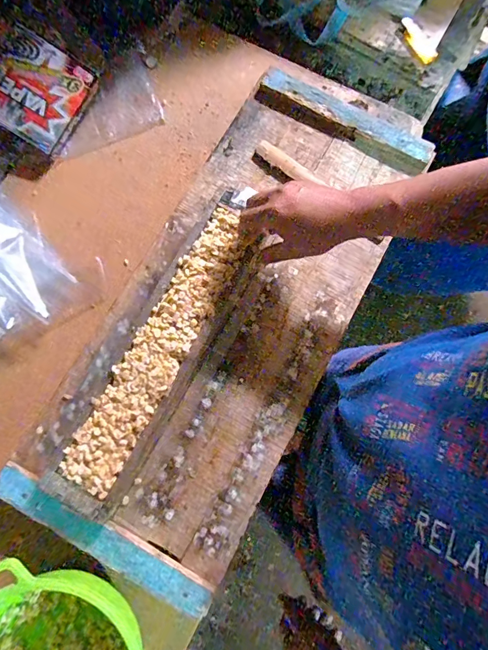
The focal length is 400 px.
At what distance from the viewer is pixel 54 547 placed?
20.15 inches

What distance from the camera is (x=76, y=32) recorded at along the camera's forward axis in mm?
569

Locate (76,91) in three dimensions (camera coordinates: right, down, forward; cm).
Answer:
(-24.2, -33.9, 55.5)

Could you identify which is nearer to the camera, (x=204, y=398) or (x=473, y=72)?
(x=204, y=398)

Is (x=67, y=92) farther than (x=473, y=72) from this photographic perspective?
No

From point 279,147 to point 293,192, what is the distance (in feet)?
0.590

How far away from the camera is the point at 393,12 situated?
2.082 ft

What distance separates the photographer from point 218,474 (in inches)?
19.51

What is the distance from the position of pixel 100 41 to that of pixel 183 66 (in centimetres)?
12.8

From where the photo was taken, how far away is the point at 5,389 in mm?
526

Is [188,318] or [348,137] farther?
[348,137]

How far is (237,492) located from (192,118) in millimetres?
546

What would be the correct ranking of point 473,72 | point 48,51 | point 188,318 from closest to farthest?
1. point 188,318
2. point 48,51
3. point 473,72

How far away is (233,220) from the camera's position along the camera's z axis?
1.667 ft

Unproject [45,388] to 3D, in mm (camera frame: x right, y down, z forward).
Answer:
(-259, 82, 523)

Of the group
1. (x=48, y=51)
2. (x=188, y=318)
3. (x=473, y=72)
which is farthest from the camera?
(x=473, y=72)

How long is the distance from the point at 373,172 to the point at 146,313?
384 mm

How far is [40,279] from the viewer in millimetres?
528

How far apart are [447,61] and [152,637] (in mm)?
1007

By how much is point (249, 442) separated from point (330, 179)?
0.382 meters

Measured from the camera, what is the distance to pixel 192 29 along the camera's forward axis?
0.607 meters

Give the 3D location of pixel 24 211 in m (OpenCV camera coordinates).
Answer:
(-0.318, -0.165, 0.565)

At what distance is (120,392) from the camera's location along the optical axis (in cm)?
47.0
